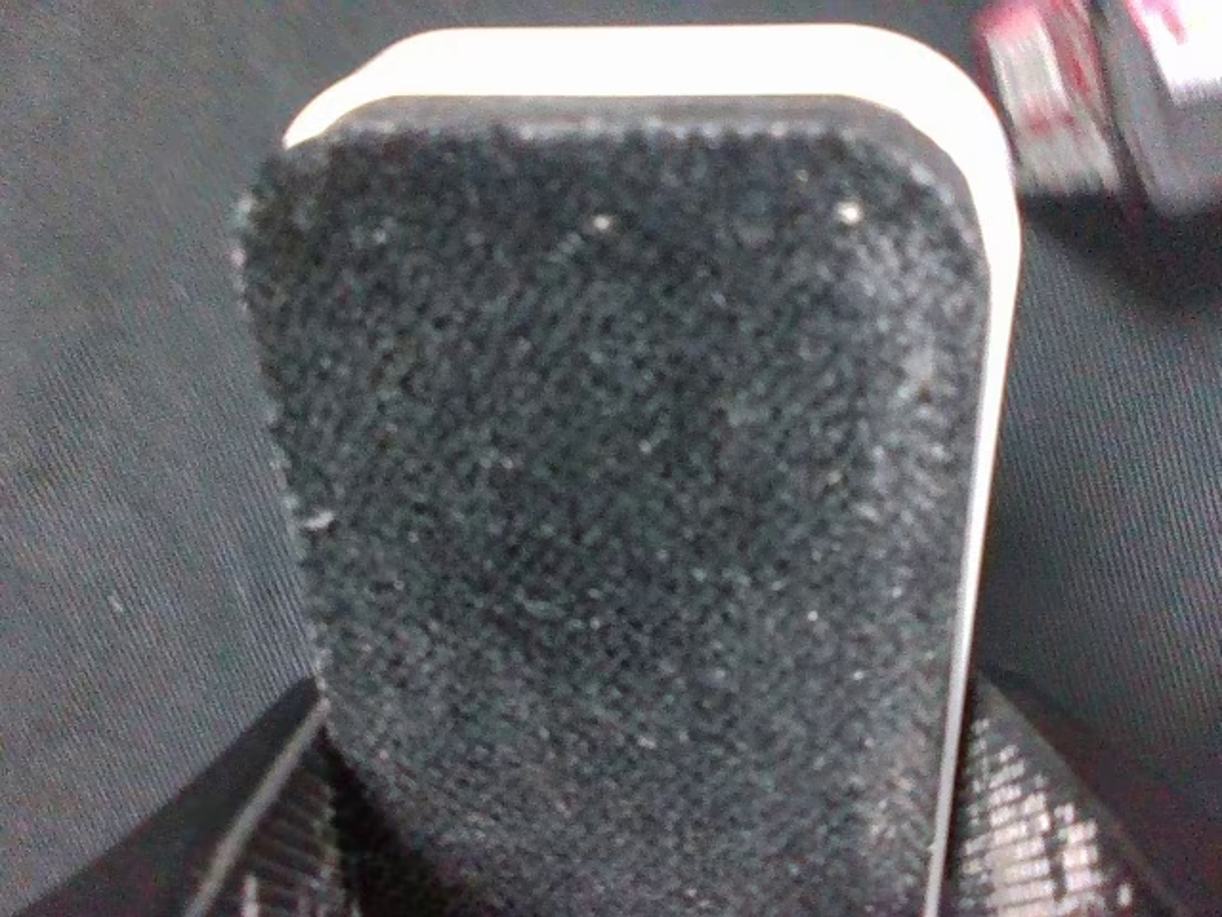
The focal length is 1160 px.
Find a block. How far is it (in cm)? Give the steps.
Pixel: (631, 518)
Edge pixels: (293, 515), (963, 515)
Size in pixels = 963 - 293 = 670 px
True size ≈ 4.9 cm
Distance from the camera = focal length · true size / size in pixels = 1160 · 4.9 / 670 = 8.5 cm
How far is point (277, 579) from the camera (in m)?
0.292
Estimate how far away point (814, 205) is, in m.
0.073
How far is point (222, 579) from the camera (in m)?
0.293
